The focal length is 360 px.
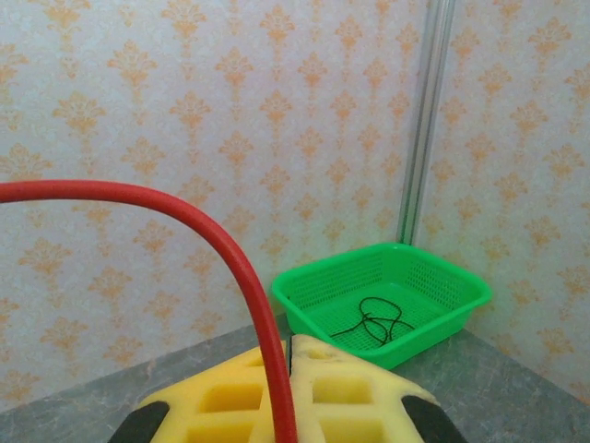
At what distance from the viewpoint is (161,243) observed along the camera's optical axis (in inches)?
22.34

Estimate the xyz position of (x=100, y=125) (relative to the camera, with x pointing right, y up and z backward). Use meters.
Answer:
(-0.248, 0.127, -0.470)

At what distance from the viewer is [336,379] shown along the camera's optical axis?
7.1cm

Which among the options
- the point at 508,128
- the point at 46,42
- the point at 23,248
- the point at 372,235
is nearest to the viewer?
the point at 46,42

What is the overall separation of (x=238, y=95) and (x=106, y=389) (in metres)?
0.497

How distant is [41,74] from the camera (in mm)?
421

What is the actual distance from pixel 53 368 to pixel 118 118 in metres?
0.381

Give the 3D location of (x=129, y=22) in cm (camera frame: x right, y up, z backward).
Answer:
(-20.2, 25.0, -45.0)

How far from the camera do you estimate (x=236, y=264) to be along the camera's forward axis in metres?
0.060

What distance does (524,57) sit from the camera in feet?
1.968

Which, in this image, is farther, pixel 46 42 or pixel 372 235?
pixel 372 235

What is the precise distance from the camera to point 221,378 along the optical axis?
72mm

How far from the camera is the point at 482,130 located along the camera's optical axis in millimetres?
680

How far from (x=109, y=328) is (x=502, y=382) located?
0.640 metres

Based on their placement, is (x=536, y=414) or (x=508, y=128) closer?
(x=536, y=414)

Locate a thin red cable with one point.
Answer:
(231, 254)

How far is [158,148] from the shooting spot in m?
0.519

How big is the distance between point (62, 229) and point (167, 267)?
0.526 feet
